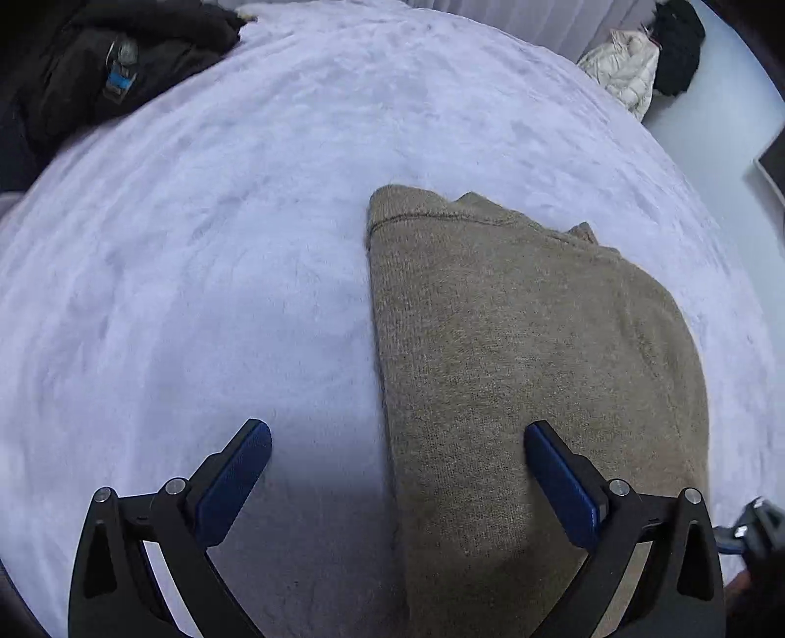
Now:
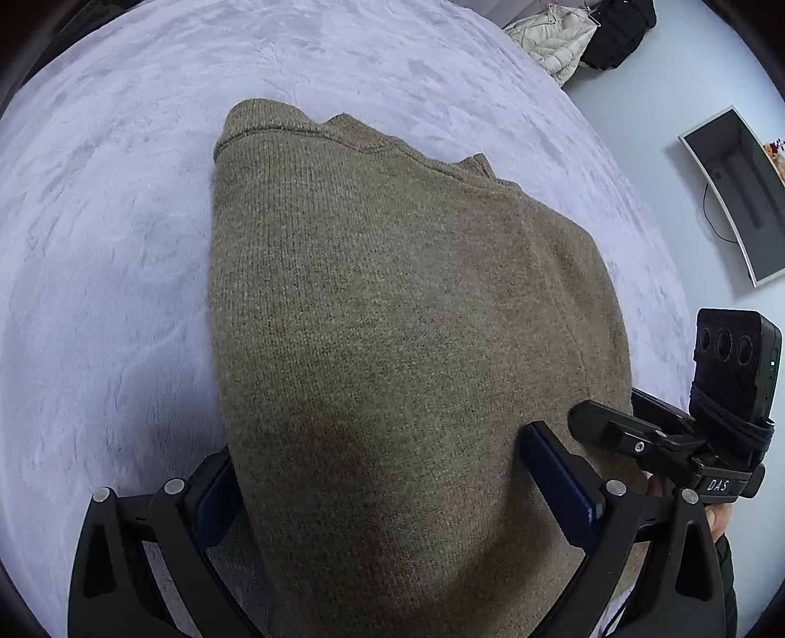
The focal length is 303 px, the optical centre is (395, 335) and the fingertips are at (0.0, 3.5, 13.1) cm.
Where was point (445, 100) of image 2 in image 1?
[549, 164]
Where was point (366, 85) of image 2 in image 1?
[483, 155]
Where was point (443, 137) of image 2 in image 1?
[553, 204]
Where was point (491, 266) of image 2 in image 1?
[599, 323]
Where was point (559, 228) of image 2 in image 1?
[650, 290]
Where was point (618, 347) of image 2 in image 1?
[700, 392]
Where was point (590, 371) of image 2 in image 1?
[679, 410]
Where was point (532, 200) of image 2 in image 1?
[628, 265]
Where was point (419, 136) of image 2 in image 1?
[534, 206]
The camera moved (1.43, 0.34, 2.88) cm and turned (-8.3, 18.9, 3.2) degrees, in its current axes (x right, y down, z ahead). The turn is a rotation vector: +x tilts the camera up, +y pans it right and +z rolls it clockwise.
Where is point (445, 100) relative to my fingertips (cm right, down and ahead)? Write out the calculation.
Same point in image 1: (549, 164)
Lens distortion: too large to triangulate
Depth by eye ≈ 19.2 cm
Right of the camera ≈ 4.2 cm
Down from the camera ≈ -19.4 cm
From the fingertips = (right, down, depth) - fingertips = (4.2, -19.4, 19.2) - (0.0, 3.5, 13.1) = (4.2, -22.9, 6.1) cm
If I closed now, would that point be between the fingertips? no
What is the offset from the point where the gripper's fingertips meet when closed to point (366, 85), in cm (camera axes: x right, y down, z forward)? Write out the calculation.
Same point in image 1: (483, 155)
Lens distortion: too large to triangulate
Depth by eye ≈ 15.4 cm
Right of the camera ≈ -1.9 cm
Down from the camera ≈ -17.0 cm
From the fingertips = (right, down, depth) - fingertips = (-1.9, -17.0, 15.4) - (0.0, 3.5, 13.1) = (-1.9, -20.5, 2.3) cm
If I closed now, would that point be between the fingertips? no
